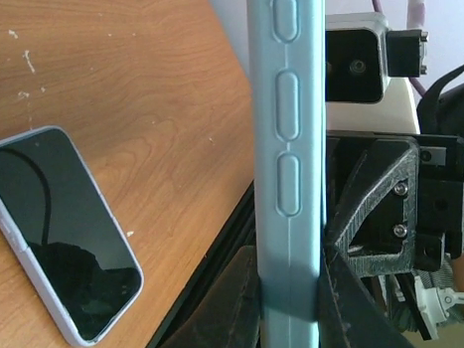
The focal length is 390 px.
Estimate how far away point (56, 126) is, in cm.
29.7
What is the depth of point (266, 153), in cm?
6.6
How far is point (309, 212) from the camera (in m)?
0.068
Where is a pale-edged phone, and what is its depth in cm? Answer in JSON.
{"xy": [32, 179], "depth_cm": 26.5}
